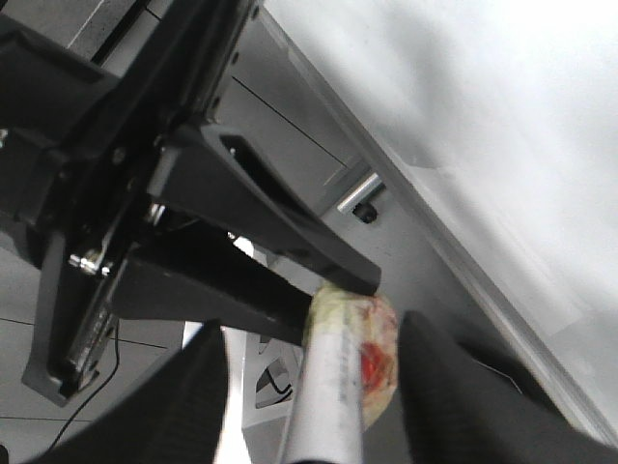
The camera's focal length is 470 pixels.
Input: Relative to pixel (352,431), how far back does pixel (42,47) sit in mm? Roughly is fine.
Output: 42
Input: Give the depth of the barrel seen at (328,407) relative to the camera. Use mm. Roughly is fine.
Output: 96
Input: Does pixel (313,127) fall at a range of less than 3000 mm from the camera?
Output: yes
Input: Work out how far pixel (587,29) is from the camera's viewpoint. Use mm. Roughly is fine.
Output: 137
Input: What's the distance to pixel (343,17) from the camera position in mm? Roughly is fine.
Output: 299
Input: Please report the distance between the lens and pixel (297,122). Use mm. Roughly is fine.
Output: 1100
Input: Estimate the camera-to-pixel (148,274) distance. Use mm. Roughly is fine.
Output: 147
